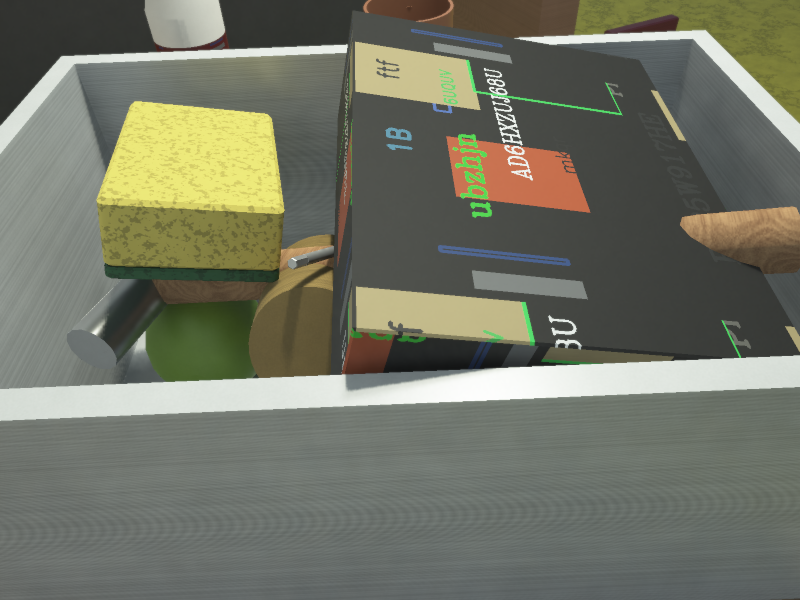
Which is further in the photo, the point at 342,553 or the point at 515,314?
the point at 342,553

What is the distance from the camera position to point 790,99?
2.40 metres

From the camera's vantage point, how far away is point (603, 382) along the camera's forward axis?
0.18m

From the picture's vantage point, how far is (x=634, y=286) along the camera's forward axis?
209mm

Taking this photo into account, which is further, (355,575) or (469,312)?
(355,575)

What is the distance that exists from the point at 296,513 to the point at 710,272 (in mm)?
173

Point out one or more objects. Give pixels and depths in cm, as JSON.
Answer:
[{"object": "sponge", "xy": [192, 196], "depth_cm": 26.0}]

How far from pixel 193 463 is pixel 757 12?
370.5 centimetres

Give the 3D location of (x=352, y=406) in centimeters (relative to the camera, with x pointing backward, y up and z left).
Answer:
(-17.7, -3.1, 1.4)

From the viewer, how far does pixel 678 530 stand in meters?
0.24

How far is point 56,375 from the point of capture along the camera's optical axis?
323 mm

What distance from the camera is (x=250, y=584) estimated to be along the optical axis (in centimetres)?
26.4

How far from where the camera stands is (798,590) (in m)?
0.29

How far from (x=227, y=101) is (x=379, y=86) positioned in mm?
152

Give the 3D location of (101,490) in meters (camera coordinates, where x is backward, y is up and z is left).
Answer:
(-0.205, -0.064, 0.100)

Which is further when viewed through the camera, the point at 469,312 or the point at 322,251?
the point at 322,251

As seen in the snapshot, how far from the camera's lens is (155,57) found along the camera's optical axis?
1.173 feet

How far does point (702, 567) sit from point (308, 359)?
0.633ft
